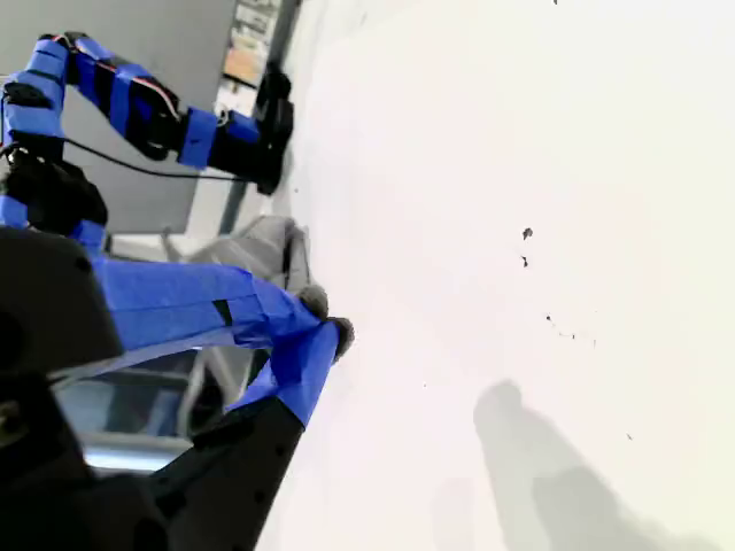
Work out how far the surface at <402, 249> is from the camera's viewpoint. 8.7 in.
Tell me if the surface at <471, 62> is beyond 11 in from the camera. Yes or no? No.
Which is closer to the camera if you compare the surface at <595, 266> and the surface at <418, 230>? The surface at <595, 266>.
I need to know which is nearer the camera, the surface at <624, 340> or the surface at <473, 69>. The surface at <624, 340>.
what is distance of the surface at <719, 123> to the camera 3.9 in.
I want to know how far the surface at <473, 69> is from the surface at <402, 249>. 3.0 in.
